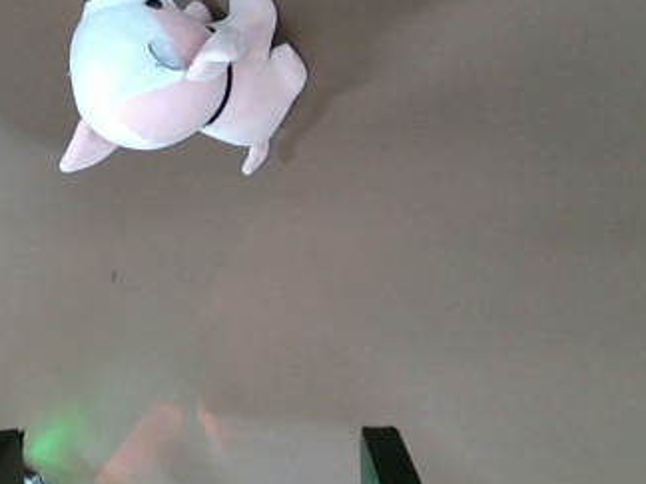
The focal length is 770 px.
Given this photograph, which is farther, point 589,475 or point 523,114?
point 589,475

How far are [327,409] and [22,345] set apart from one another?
0.41 metres

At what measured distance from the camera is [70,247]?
813mm

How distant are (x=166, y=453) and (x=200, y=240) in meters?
0.32

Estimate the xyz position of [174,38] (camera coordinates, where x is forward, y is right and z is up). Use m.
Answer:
(0.473, -0.094, 0.129)

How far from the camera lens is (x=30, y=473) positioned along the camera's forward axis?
1.07 m

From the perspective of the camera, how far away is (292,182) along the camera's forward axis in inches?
25.97

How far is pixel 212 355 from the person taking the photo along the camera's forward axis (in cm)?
80.4

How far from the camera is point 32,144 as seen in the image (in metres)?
0.76

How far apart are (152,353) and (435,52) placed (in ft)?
1.54

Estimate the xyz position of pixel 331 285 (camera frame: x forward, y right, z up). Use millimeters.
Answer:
(698, 6, -38)

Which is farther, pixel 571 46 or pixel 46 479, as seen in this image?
pixel 46 479

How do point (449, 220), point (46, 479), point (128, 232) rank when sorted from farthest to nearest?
point (46, 479), point (128, 232), point (449, 220)

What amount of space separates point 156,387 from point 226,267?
0.21m

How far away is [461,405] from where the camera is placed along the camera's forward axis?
705 mm

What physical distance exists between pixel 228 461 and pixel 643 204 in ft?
1.75

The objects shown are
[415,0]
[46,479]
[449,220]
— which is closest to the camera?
[415,0]

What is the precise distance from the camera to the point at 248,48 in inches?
21.60

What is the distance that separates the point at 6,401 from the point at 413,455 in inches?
22.33

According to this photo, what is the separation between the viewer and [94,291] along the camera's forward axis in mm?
832

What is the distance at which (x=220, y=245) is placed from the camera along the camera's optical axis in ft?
2.38

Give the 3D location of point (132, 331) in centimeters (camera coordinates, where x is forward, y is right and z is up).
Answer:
(83.8, -20.9, -9.8)

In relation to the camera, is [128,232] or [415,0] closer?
[415,0]
